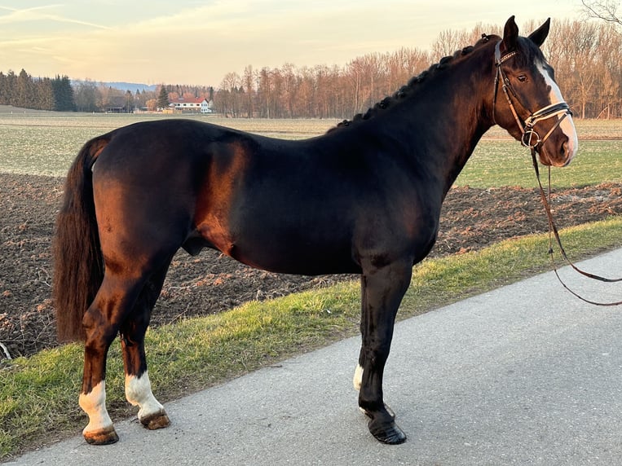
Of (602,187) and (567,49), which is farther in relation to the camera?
(567,49)

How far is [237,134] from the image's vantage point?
3118mm

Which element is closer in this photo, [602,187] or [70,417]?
[70,417]

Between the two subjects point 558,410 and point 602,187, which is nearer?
point 558,410

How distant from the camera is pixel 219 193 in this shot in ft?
9.77

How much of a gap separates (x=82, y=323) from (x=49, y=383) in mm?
958

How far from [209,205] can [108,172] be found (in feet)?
1.96

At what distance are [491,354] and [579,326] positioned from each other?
122cm

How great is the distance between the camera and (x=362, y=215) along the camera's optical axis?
9.97ft

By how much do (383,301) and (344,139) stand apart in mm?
1035

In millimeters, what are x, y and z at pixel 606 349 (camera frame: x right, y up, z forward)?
(2541, -1000, 4396)

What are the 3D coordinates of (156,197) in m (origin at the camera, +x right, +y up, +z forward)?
(-0.87, 0.20, 2.89)

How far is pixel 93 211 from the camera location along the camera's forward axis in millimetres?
3148

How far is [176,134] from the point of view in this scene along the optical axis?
2.99 meters

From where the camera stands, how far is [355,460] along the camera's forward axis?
2881 millimetres

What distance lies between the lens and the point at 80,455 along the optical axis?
9.40 ft

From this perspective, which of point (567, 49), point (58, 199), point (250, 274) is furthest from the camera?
point (567, 49)

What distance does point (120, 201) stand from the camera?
9.47 ft

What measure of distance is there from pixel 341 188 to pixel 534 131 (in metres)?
1.19

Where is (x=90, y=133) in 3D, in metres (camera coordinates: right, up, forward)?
(-20.18, 9.16, 46.86)

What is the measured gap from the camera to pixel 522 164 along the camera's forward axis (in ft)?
75.6

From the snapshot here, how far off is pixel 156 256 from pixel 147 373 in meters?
0.91

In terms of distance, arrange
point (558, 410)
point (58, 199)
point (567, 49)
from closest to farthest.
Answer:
point (558, 410) < point (58, 199) < point (567, 49)
